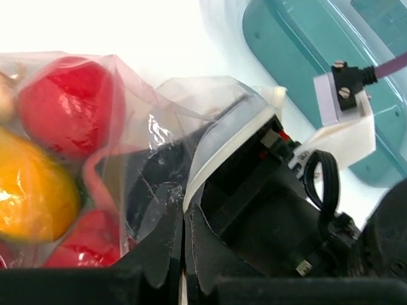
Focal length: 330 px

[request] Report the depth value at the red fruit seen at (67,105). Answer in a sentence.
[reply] The distance between the lens and the red fruit seen at (67,105) is 9.1 inches.
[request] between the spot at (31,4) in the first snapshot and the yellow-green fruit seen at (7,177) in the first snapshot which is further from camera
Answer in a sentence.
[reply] Of the spot at (31,4) in the first snapshot and the yellow-green fruit seen at (7,177) in the first snapshot, the more distant from the viewpoint is the spot at (31,4) in the first snapshot.
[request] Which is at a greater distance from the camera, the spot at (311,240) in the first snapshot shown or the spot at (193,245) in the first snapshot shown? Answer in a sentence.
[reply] Comparing the spot at (193,245) in the first snapshot shown and the spot at (311,240) in the first snapshot shown, the more distant object is the spot at (311,240) in the first snapshot shown.
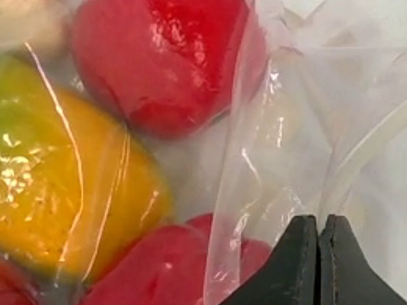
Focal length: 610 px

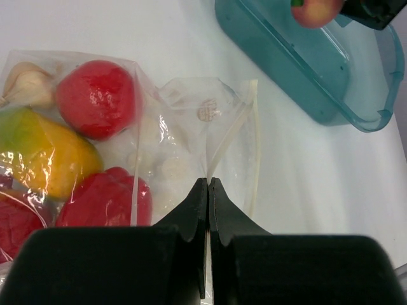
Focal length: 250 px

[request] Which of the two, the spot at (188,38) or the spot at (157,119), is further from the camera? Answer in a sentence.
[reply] Comparing the spot at (157,119) and the spot at (188,38), the more distant object is the spot at (188,38).
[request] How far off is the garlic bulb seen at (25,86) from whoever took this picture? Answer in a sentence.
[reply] The distance from the camera to the garlic bulb seen at (25,86) is 9.0 inches.
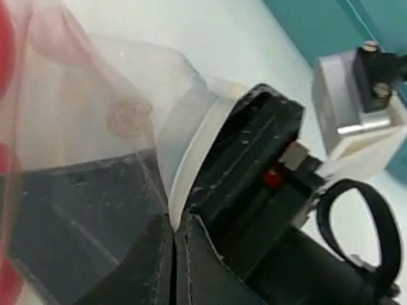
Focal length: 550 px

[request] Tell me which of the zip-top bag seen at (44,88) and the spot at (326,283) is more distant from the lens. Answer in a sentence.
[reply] In terms of distance to the camera, between the zip-top bag seen at (44,88) and the spot at (326,283) the larger belongs to the zip-top bag seen at (44,88).
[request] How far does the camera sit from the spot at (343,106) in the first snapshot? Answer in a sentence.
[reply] The range from the camera to the spot at (343,106) in the first snapshot is 7.7 inches.
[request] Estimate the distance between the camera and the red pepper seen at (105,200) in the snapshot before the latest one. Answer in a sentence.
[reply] The range from the camera to the red pepper seen at (105,200) in the snapshot before the latest one is 8.4 inches.
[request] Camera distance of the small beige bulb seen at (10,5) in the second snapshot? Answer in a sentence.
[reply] The range from the camera to the small beige bulb seen at (10,5) in the second snapshot is 10.5 inches.
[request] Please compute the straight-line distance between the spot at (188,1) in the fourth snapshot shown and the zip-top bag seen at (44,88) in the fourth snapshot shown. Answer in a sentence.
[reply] The direct distance between the spot at (188,1) in the fourth snapshot shown and the zip-top bag seen at (44,88) in the fourth snapshot shown works out to 6.0 inches.
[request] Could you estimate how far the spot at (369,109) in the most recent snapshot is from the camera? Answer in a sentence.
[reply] Seen from the camera, the spot at (369,109) in the most recent snapshot lies at a depth of 8.5 inches.
